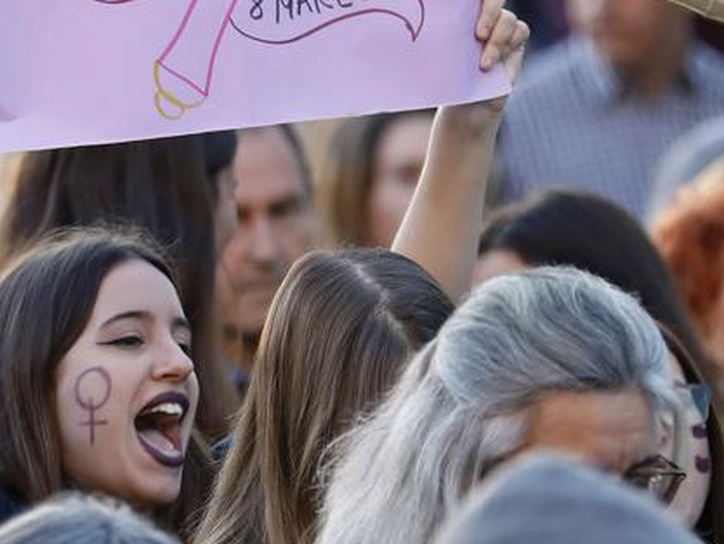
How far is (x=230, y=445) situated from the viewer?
30.7ft

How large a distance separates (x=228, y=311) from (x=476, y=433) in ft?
14.9

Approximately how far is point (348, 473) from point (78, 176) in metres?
2.93

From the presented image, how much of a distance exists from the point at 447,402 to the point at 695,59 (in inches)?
402

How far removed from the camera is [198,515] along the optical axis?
9673 mm

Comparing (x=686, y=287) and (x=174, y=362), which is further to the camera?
(x=686, y=287)

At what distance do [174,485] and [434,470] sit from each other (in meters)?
1.58

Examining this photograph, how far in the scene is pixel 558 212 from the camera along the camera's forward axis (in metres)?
11.3

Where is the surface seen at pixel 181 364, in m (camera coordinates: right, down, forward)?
(-0.27, 0.14, 9.37)

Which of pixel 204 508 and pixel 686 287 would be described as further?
pixel 686 287

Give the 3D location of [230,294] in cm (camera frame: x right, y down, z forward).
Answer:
(-26, 4, 1232)

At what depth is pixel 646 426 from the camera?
26.3 feet

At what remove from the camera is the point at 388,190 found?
14.1 m

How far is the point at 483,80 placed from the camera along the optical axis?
9.57 metres

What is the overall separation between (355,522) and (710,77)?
10111 millimetres

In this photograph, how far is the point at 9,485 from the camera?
30.3 feet

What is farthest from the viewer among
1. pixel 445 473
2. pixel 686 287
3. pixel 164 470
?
pixel 686 287

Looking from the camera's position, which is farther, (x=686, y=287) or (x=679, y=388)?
(x=686, y=287)

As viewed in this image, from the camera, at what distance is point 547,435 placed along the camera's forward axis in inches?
310

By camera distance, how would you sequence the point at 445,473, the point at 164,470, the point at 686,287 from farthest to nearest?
the point at 686,287 > the point at 164,470 > the point at 445,473

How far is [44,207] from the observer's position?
432 inches

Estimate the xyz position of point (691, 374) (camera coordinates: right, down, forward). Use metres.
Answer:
(0.52, 0.16, 9.83)

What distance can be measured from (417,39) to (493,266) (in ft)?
6.12
